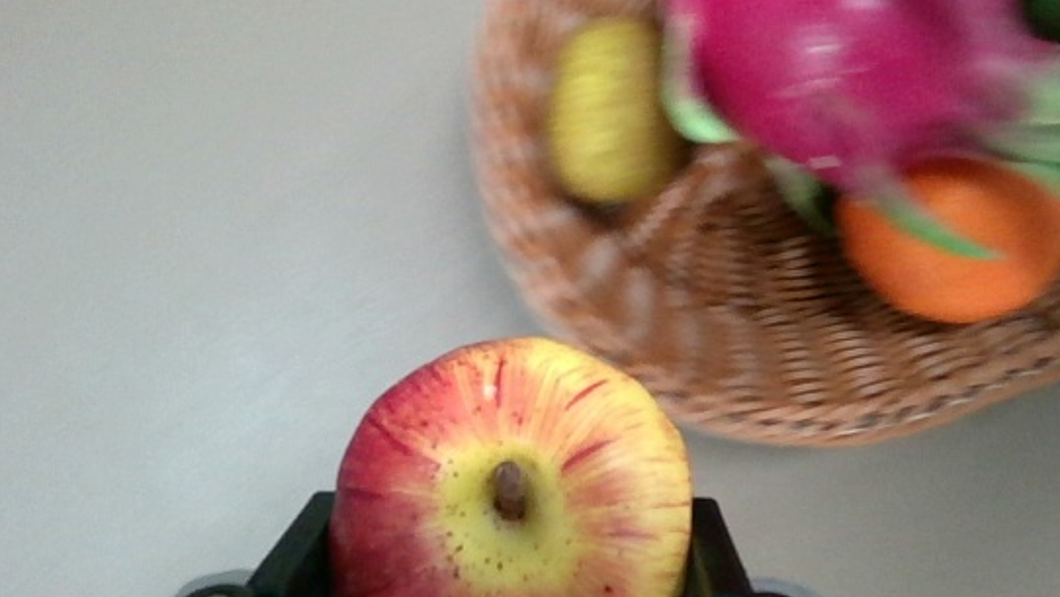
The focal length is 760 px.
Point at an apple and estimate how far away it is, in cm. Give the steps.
Position in the image: (509, 525)
Opposite edges: (335, 507), (685, 561)
Size in pixels = √((685 - 335)² + (561 - 507)²) = 354 px
Actual size ≈ 6.2 cm
Distance from the camera = focal length × actual size / size in pixels = 760 × 6.2 / 354 = 13.3 cm
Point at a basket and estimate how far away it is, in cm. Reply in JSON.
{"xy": [701, 288], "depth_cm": 30.1}
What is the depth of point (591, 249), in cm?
29.4
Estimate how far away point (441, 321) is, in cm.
34.3
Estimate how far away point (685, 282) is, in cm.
30.0
